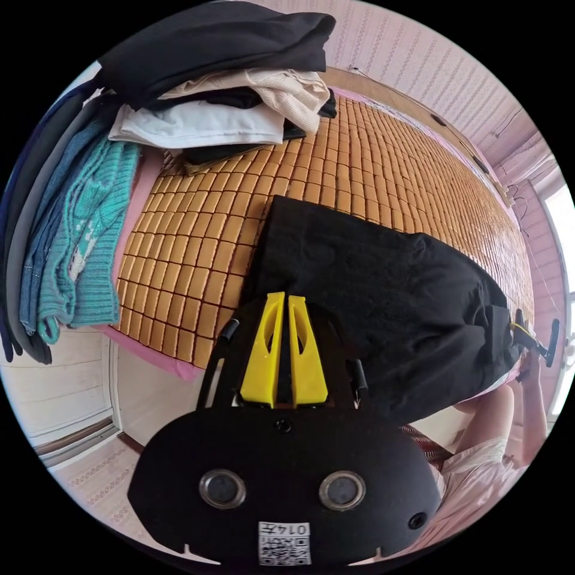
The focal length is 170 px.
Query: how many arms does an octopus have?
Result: an octopus has eight arms.
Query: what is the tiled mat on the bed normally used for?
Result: it's normally used for lying on to stay cool in hot weather.
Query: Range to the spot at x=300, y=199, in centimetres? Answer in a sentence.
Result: The spot at x=300, y=199 sits about 22.7 cm away.
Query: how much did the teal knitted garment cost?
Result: i can't tell its price from the photo.
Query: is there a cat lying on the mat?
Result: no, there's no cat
